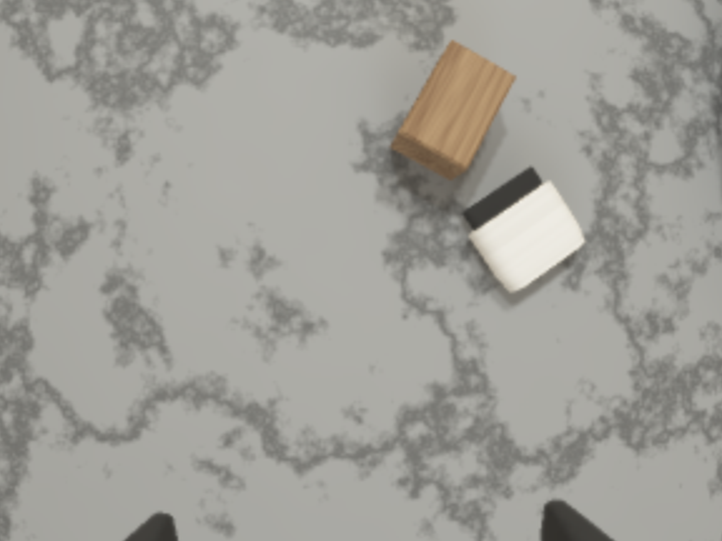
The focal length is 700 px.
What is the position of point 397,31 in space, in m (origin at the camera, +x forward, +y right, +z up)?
(0.224, 0.012, 0.079)

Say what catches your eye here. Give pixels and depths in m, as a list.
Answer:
- plug [522, 229]: 0.215 m
- block [452, 111]: 0.200 m

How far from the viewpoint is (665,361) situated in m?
0.231

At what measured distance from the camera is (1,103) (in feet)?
0.702

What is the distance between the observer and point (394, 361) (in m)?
0.224

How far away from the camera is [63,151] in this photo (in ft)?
0.708

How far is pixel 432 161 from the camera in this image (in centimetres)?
21.2

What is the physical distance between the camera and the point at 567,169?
0.749 ft

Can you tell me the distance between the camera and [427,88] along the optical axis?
200 mm

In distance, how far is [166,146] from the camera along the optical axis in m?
0.218
